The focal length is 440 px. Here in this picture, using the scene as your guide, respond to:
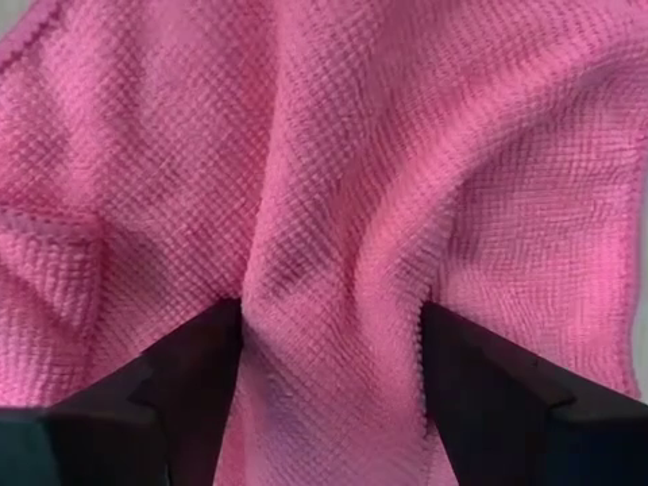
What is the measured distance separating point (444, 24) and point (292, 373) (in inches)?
3.19

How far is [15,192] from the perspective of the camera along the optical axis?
0.084 m

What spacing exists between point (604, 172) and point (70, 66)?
0.372ft

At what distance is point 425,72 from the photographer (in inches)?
3.66

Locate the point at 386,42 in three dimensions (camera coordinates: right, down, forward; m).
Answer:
(0.012, -0.039, 0.086)

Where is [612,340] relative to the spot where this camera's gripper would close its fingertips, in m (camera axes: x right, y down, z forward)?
(0.068, 0.004, 0.000)

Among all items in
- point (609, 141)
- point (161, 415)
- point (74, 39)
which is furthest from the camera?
point (609, 141)

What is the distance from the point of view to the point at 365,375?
10.5cm

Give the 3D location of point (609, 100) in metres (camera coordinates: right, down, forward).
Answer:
(0.060, -0.030, 0.097)

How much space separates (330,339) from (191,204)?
0.043 meters

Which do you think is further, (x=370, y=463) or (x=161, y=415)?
(x=370, y=463)

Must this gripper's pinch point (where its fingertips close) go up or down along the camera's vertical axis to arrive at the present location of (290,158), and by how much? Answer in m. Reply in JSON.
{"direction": "up", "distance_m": 0.037}

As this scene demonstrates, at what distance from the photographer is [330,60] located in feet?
0.272

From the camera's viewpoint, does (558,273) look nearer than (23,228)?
No

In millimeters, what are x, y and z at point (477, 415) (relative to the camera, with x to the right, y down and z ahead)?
(27, 30, 79)

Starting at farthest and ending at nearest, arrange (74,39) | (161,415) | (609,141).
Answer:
(609,141) → (74,39) → (161,415)

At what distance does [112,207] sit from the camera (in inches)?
3.47

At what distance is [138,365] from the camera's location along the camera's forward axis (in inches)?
2.69

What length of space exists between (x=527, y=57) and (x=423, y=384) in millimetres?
73

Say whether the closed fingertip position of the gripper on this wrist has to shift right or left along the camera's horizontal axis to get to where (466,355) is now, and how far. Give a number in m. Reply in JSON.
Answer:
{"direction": "right", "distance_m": 0.024}

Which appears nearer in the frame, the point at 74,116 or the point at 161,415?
the point at 161,415

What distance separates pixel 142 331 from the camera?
0.322 ft

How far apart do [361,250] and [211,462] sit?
5.3 centimetres

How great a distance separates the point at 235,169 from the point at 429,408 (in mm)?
71

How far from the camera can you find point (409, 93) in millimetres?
93

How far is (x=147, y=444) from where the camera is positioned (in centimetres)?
5.2

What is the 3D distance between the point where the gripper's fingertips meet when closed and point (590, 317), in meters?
0.063
